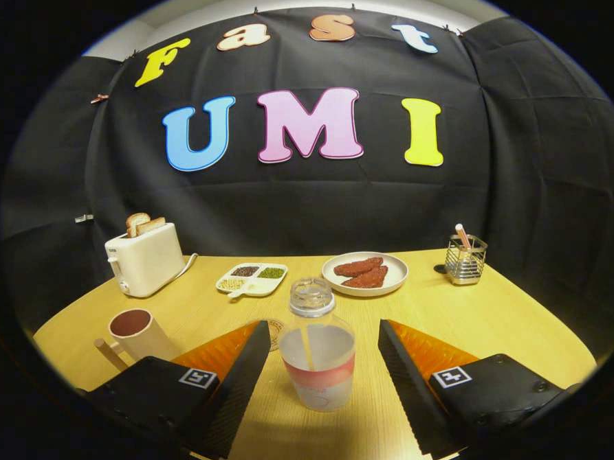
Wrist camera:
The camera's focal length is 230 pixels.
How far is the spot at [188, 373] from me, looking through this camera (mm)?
66 millimeters
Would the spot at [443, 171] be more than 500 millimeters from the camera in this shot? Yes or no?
yes
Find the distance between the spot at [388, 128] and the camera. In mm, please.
641 millimeters
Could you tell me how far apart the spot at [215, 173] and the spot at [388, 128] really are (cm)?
60.6 centimeters
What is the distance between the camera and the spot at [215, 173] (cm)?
70.3 centimeters
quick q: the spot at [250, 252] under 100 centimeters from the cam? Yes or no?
yes
